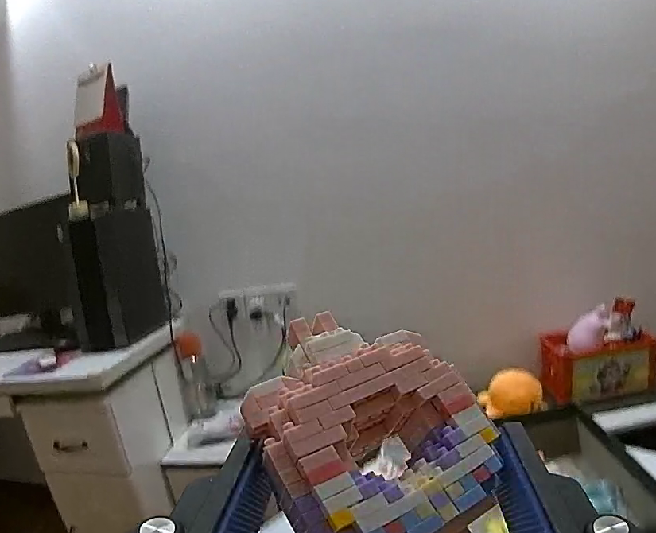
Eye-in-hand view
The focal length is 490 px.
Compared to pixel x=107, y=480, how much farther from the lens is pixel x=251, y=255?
44.6 centimetres

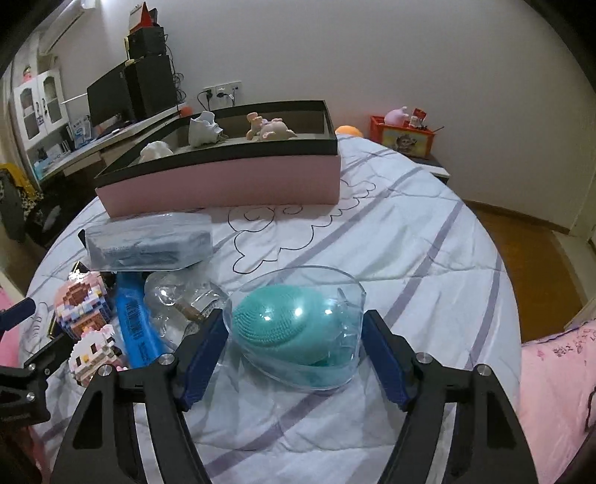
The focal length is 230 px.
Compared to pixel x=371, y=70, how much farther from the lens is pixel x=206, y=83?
13.2 centimetres

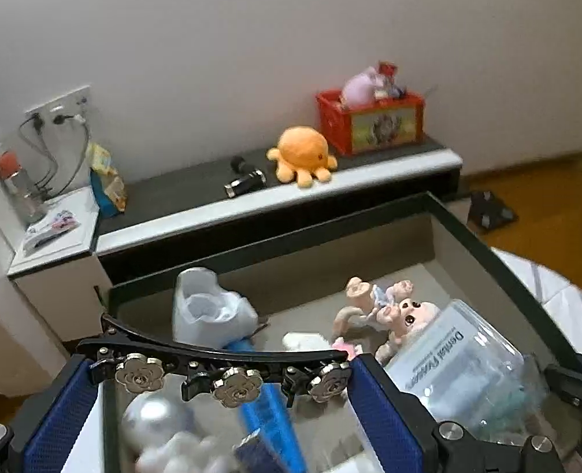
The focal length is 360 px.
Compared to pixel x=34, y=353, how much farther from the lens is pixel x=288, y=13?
16.8 centimetres

